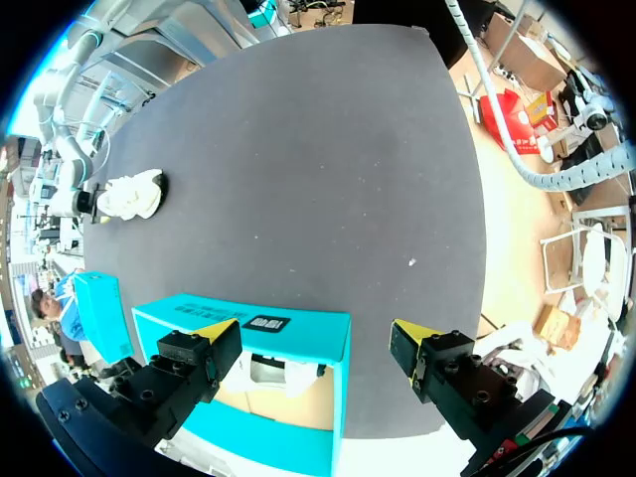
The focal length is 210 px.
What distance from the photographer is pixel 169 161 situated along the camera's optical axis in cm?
40.3

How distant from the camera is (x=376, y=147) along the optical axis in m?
0.301

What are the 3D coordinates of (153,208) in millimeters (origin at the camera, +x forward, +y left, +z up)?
(390, 392, 85)

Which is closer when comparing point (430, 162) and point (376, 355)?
point (430, 162)

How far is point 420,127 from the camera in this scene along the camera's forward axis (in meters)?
0.283

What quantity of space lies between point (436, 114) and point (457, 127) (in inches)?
1.73

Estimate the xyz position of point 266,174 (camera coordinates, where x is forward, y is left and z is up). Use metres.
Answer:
(0.342, 0.085, 0.119)

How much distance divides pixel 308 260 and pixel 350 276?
6.9 cm

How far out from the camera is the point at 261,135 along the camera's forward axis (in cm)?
34.3

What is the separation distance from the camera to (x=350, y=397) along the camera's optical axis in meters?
0.317

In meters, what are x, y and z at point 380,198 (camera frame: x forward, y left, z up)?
(0.303, -0.096, 0.068)

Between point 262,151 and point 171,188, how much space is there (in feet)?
0.835

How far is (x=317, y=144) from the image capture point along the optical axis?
0.321 meters

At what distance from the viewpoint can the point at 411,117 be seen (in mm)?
285

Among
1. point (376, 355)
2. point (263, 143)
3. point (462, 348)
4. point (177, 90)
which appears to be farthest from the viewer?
point (177, 90)

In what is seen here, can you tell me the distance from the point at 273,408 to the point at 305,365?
0.249 meters

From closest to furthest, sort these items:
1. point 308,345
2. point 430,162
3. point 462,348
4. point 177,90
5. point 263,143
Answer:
point 462,348 < point 308,345 < point 430,162 < point 263,143 < point 177,90

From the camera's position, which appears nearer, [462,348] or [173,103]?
[462,348]

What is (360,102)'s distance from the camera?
0.995ft

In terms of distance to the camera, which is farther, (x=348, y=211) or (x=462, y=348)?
(x=348, y=211)

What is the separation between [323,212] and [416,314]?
220mm

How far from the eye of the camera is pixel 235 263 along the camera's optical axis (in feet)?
1.176

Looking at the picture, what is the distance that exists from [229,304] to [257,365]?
0.392 feet
